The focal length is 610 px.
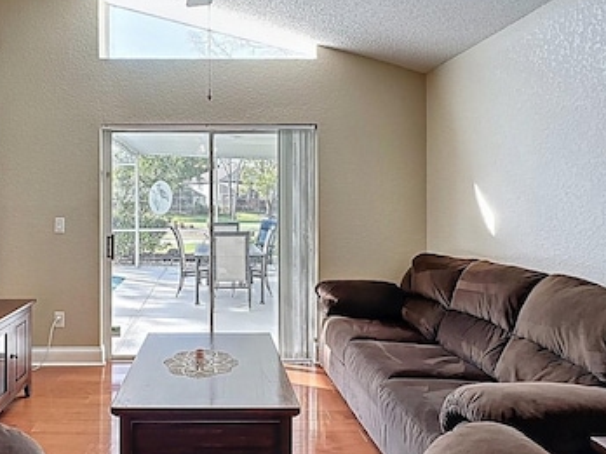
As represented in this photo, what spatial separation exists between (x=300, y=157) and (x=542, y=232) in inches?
84.0

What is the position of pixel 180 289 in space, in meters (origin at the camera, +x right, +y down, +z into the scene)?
(-1.11, 0.56, 5.36)

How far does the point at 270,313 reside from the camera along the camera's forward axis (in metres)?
5.34

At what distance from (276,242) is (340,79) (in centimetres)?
149

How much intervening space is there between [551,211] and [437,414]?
4.87ft

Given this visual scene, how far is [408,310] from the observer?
4.59 m

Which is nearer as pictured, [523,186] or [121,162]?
[523,186]

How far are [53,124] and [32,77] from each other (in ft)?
1.40

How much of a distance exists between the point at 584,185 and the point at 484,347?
3.21ft

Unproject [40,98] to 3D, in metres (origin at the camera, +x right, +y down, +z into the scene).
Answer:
(-2.16, -1.07, 4.72)

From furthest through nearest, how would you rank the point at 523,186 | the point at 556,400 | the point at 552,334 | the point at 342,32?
the point at 342,32, the point at 523,186, the point at 552,334, the point at 556,400

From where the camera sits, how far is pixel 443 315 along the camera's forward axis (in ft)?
13.7

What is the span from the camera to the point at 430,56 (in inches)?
193

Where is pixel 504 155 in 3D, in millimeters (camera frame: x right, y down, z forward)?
(1271, -468, 4136)

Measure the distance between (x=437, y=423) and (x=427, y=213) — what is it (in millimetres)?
2958

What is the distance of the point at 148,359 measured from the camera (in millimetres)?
3289

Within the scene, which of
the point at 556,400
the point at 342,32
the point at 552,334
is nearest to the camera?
the point at 556,400

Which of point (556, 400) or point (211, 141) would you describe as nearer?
point (556, 400)

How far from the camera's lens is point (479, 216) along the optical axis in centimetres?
450

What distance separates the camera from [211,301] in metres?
5.20

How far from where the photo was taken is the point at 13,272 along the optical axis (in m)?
4.76

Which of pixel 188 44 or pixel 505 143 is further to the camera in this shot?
pixel 188 44

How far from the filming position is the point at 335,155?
17.1ft
